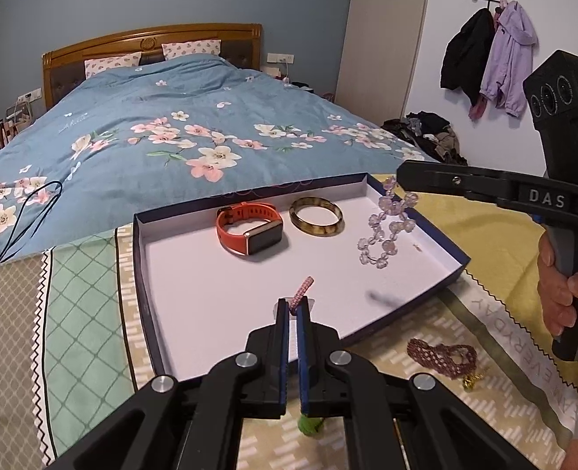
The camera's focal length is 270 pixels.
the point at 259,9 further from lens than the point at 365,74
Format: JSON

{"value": false}

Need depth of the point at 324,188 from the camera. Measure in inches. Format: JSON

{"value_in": 13.2}

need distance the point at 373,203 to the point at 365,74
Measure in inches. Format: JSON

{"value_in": 88.5}

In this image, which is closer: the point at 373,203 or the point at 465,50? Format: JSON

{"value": "point at 373,203"}

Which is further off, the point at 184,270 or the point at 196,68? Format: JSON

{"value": "point at 196,68"}

